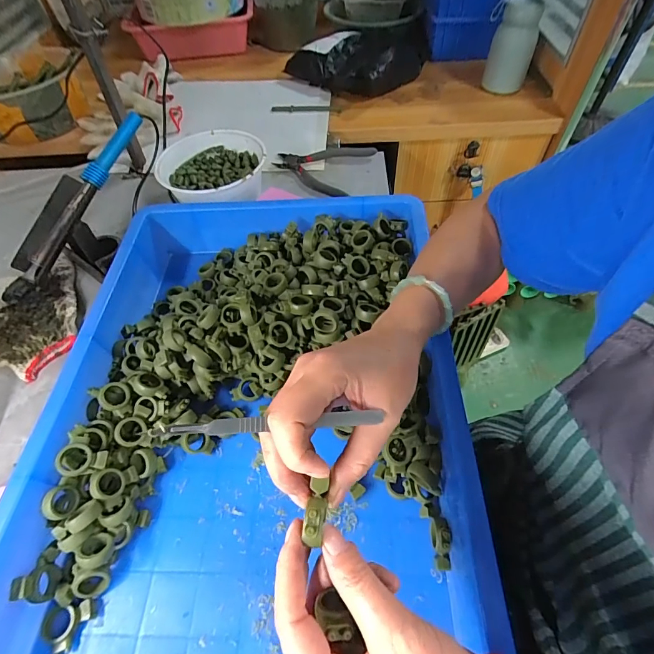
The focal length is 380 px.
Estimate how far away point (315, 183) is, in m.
0.667
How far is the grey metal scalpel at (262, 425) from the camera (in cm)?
22.5
